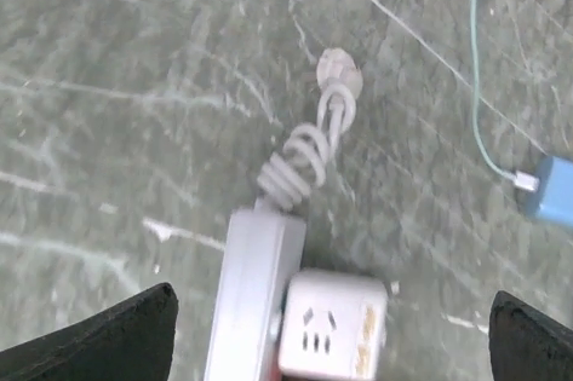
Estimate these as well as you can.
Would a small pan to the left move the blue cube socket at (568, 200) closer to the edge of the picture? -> yes
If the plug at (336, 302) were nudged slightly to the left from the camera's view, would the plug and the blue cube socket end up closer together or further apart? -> further apart
